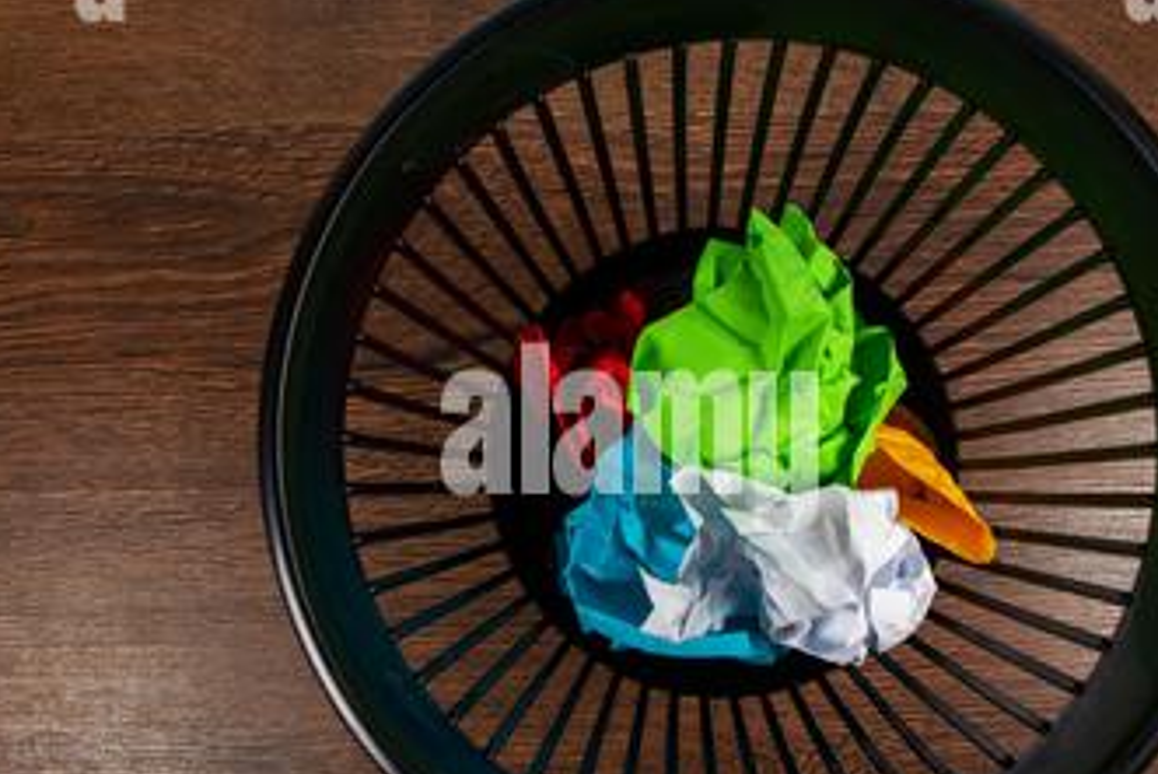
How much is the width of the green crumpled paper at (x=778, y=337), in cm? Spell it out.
Nine centimetres.
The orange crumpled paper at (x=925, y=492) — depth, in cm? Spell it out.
Seventy-four centimetres.
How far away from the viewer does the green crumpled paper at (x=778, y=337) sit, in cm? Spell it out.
Seventy-one centimetres.
